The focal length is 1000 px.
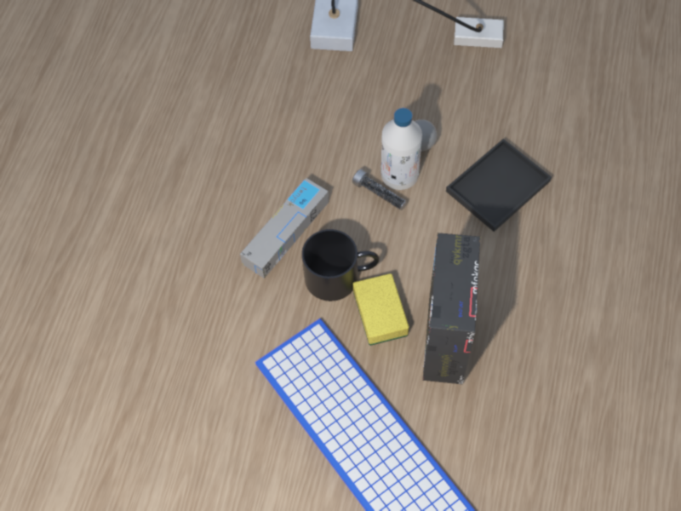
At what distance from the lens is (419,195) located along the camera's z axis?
1779 millimetres

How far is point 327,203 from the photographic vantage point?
69.80 inches

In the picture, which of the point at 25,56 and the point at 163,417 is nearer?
the point at 163,417

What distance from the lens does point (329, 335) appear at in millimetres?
1640

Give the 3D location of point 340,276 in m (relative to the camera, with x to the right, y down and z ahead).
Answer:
(-0.001, 0.033, 1.611)

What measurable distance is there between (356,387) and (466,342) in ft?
0.729

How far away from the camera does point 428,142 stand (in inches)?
70.28

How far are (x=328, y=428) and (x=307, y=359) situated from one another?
0.119 m

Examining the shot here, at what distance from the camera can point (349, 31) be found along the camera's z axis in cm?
191.1

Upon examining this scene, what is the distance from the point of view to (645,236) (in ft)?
5.677

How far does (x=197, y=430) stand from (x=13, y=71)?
82.4 cm

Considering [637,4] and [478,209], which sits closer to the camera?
[478,209]

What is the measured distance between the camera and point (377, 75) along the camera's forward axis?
1.908 meters

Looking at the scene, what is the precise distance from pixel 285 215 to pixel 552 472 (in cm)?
60.8

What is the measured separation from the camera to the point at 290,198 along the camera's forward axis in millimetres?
1736

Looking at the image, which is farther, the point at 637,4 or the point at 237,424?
the point at 637,4

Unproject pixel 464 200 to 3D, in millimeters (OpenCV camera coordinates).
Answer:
(216, -96, 1754)
